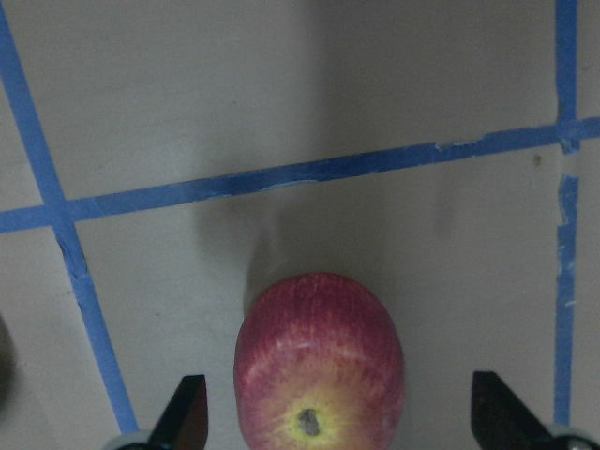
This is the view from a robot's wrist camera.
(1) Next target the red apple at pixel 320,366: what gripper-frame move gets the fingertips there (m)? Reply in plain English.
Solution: Approximately 0.006 m to the left, 0.007 m up and 0.002 m back.
